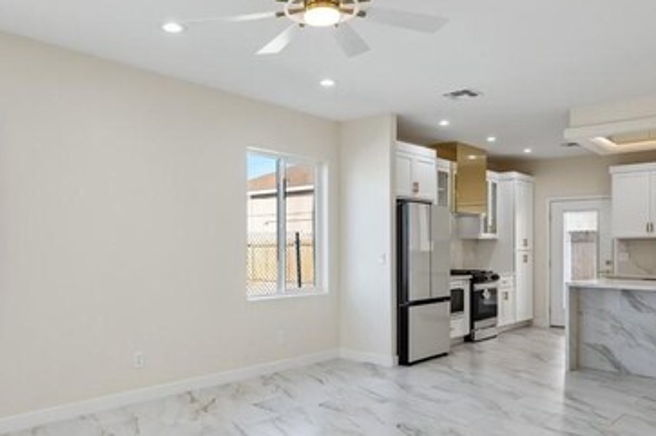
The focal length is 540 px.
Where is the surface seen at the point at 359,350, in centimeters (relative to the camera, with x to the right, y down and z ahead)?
(35, 151, 601)

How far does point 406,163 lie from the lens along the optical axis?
6239 mm

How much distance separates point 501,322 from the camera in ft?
26.4

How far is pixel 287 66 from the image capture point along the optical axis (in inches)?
174

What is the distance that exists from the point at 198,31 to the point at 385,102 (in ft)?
7.66

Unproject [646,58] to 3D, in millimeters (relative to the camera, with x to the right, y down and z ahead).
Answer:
(2422, -1206, 4305)

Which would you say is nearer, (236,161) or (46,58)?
(46,58)

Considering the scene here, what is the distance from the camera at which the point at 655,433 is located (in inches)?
148

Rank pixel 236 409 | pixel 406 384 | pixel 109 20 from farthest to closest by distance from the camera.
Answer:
pixel 406 384 > pixel 236 409 > pixel 109 20

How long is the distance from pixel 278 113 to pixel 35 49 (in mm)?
2391

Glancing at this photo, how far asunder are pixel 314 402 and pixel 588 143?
421 cm

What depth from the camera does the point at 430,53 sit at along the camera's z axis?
4167 mm

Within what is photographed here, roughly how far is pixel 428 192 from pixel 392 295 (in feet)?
4.85

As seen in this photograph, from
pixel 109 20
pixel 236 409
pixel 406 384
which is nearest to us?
pixel 109 20

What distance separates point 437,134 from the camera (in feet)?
23.2

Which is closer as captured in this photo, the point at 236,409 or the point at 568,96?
the point at 236,409

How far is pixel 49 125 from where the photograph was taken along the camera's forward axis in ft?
12.6

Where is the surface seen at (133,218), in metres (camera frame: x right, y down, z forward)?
(-1.59, 0.01, 4.30)

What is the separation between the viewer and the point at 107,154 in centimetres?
417

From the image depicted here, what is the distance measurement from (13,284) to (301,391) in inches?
97.6

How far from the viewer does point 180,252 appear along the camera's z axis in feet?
15.2

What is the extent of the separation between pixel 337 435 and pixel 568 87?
367 cm

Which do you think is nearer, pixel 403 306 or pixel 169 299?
pixel 169 299
